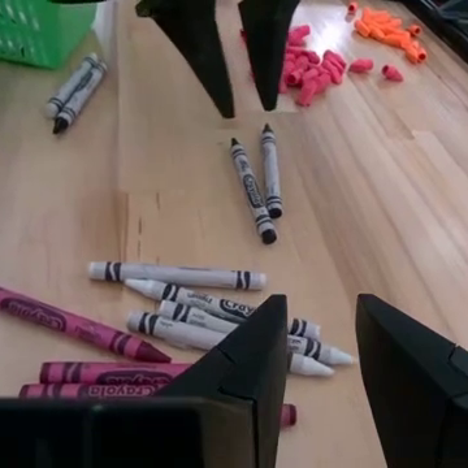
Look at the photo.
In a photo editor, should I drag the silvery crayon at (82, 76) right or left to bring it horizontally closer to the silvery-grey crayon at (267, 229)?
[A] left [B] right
[B]
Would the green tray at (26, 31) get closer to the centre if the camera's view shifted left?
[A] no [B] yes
[B]
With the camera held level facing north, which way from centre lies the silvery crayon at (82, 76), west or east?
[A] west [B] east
[A]
